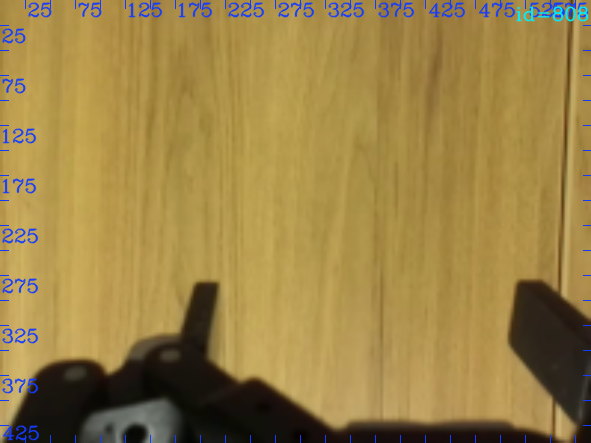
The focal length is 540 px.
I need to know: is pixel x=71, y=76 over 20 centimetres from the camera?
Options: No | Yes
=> Yes
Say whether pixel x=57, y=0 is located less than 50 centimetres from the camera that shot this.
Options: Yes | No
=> Yes
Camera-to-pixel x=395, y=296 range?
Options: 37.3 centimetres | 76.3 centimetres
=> 37.3 centimetres
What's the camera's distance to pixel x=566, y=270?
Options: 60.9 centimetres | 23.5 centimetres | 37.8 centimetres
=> 37.8 centimetres
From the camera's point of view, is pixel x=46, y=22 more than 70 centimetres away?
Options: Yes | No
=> No
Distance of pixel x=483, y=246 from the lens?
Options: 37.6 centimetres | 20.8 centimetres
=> 37.6 centimetres
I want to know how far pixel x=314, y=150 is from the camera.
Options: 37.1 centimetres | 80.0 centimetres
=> 37.1 centimetres
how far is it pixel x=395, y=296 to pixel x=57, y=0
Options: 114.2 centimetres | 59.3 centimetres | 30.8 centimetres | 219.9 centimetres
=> 30.8 centimetres
